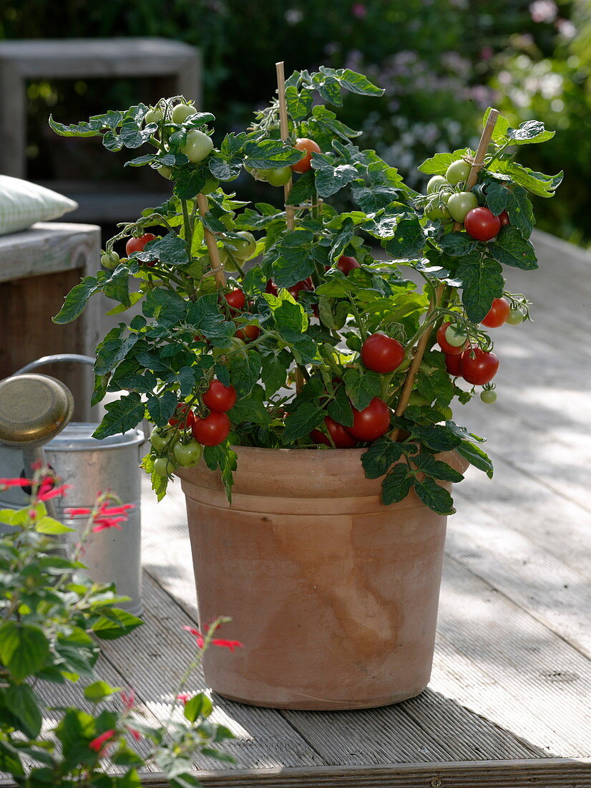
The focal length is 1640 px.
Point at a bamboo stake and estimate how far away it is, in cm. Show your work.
Pixel: (289, 185)
Edge pixels: (282, 60), (298, 391)
Span in the image = sqrt((298 - 282)^2 + (391 - 60)^2) = 331 px
Real span ≈ 37.7 cm
Depth = focal length * real span / span in the image = 1640 * 37.7 / 331 = 186.8 cm
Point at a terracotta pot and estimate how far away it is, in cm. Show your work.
Pixel: (315, 579)
Edge pixels: (237, 447), (401, 700)
Span in the image = sqrt((401 - 237)^2 + (700 - 447)^2) = 302 px
Real span ≈ 33.7 cm
Depth = focal length * real span / span in the image = 1640 * 33.7 / 302 = 183.0 cm
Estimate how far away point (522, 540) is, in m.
2.476
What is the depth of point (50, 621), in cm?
138.6
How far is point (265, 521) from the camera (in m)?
1.821
